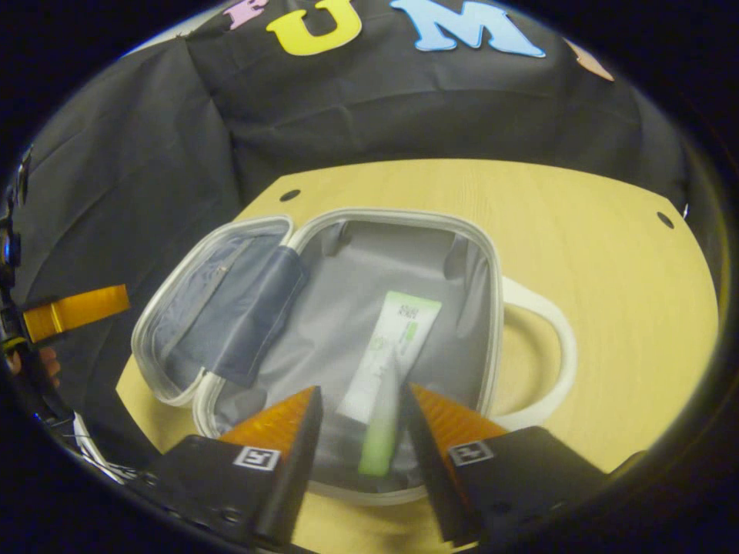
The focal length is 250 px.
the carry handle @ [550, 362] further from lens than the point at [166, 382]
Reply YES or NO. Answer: NO
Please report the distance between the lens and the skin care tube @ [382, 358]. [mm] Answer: 211 mm
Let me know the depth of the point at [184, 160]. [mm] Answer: 596 mm
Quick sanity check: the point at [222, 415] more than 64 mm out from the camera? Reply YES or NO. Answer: YES
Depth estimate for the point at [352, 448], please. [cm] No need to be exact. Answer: 15 cm
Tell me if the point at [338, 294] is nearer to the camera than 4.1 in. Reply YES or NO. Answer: NO
